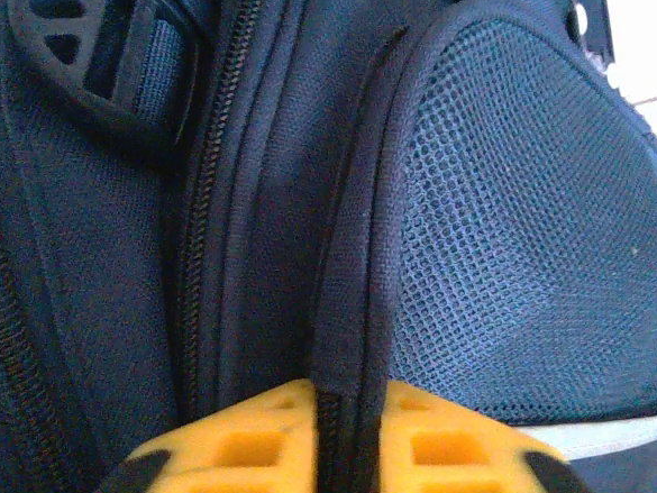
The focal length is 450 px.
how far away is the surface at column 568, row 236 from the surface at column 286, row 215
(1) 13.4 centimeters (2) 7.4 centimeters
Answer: (2)
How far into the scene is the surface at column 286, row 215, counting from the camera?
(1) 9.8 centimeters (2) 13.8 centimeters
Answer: (1)
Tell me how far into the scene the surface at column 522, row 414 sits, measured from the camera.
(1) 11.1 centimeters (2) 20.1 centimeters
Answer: (1)
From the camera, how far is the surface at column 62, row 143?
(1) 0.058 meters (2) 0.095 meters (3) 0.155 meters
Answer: (2)
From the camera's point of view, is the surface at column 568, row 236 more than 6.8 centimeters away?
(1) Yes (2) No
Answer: (1)
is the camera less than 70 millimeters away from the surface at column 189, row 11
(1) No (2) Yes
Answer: (1)
